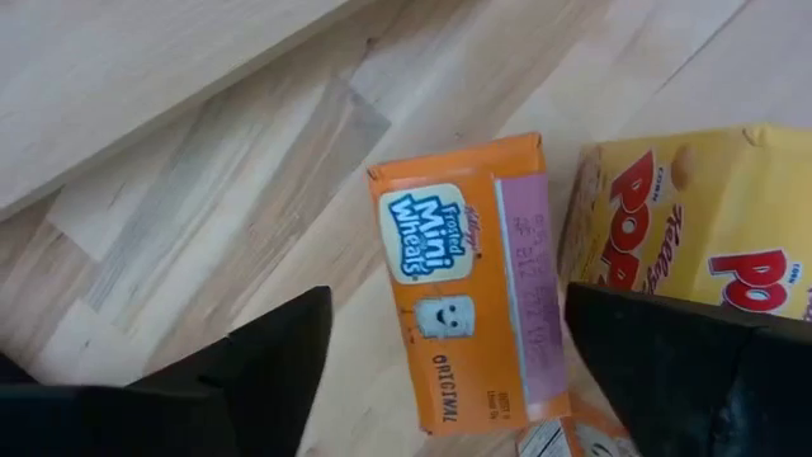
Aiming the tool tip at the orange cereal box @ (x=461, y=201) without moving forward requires 0.2 centimeters right and 3.0 centimeters up.
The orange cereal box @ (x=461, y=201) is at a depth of 9.5 centimeters.
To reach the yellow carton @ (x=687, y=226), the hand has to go right.
